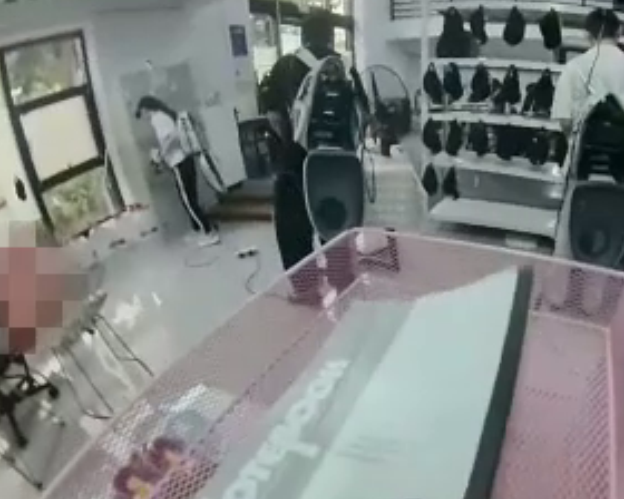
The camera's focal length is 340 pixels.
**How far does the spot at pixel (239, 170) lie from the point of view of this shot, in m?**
5.38 meters.

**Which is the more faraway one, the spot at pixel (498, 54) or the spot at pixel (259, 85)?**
The spot at pixel (259, 85), it's more distant.

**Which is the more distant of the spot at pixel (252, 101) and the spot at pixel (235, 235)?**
The spot at pixel (252, 101) sits farther back.

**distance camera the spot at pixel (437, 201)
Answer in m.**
The depth is 2.94 meters.

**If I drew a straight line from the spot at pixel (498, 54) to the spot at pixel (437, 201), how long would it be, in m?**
Estimated: 1.30 meters.

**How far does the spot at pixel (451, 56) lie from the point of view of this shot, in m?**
Looks like 2.35 meters.

